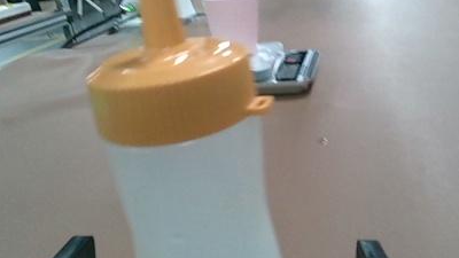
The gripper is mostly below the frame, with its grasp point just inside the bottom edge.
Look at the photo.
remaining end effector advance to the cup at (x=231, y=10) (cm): 42.9
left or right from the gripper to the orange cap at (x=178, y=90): left
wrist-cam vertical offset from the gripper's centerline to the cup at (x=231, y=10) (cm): 10.9 up
